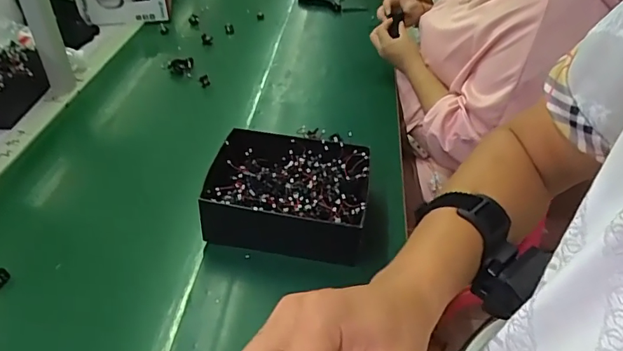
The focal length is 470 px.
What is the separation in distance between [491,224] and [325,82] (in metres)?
0.762

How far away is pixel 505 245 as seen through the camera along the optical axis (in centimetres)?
34.9

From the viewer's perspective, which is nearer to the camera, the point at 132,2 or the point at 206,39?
the point at 206,39

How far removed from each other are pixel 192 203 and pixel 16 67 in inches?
19.15

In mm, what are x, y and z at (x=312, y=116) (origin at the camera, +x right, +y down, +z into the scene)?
(2, -136, 1079)

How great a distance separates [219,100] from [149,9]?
548mm

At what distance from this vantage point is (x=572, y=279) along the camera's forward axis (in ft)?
0.803

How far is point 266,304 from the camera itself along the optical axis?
24.79 inches

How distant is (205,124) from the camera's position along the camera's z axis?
3.871 ft

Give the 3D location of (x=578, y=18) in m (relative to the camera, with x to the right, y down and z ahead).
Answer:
(0.471, -0.277, 0.833)

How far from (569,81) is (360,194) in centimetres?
47.6

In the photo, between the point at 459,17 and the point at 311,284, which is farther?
the point at 459,17

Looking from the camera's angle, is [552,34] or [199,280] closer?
[199,280]

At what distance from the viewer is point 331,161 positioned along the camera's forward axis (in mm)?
767

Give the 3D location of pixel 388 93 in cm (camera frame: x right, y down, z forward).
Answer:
(18.2, -19.2, 111.2)

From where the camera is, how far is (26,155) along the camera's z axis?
35.74 inches

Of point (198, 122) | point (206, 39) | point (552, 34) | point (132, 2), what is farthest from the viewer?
point (132, 2)

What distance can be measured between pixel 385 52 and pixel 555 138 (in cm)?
73.1

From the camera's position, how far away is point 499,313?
1.069 ft

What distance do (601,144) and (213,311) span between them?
49.2 cm

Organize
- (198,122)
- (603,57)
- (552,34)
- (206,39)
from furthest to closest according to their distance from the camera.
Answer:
1. (206,39)
2. (198,122)
3. (552,34)
4. (603,57)

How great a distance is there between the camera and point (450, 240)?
0.328 meters

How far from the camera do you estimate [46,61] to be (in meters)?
1.022
